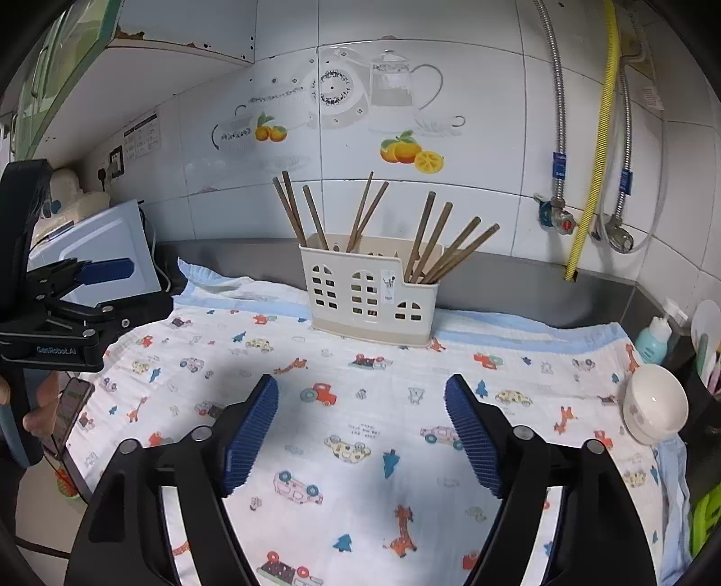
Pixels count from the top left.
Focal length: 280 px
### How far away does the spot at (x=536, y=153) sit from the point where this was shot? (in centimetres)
About 32.1 centimetres

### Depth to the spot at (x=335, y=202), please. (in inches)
About 17.7 inches

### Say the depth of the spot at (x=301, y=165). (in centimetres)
About 42.5 centimetres

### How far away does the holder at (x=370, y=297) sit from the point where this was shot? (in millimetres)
About 378 millimetres

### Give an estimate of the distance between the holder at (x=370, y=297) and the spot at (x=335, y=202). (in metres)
About 0.189 metres

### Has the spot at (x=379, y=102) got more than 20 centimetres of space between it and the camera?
Yes

